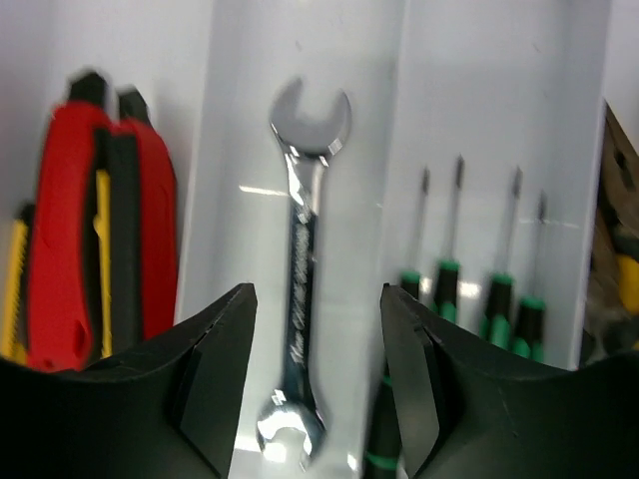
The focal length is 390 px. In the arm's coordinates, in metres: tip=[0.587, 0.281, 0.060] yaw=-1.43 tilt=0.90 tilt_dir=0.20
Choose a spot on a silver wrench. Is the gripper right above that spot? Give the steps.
Silver wrench: pixel (304, 269)
Going straight down, the gripper lands at: (323, 284)
Gap right in the picture ≈ -0.009 m
Gap up in the picture ≈ 0.006 m
Picture right, in the arm's axes = (cos(yaw), sin(yaw)) = (cos(-1.43), sin(-1.43)) = (0.140, -0.990)
Picture up, in the arm's axes = (-sin(yaw), cos(yaw)) = (0.990, 0.140)
Move = gap right × picture right + gap up × picture up = -0.009 × (0.140, -0.990) + 0.006 × (0.990, 0.140) = (0.005, 0.010) m
Target = tip + move = (0.587, 0.281) + (0.005, 0.010) = (0.592, 0.291) m
Distance to move = √(0.005² + 0.010²) = 0.011 m
Lined up (within 0.02 m)? 0.011 < 0.02, so yes
